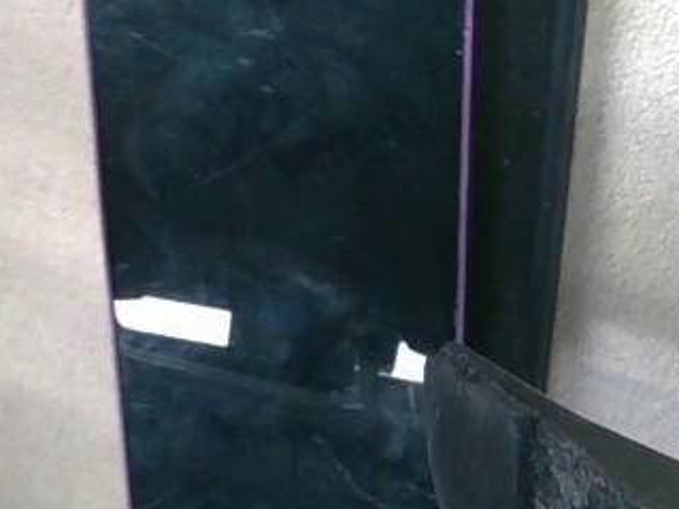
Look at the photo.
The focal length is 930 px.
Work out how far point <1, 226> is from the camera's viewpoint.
22.6 cm

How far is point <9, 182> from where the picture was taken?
21.9 cm

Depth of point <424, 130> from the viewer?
15.0 cm

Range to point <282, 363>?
17.1 cm

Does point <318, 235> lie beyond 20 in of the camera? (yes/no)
No

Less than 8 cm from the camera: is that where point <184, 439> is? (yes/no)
No

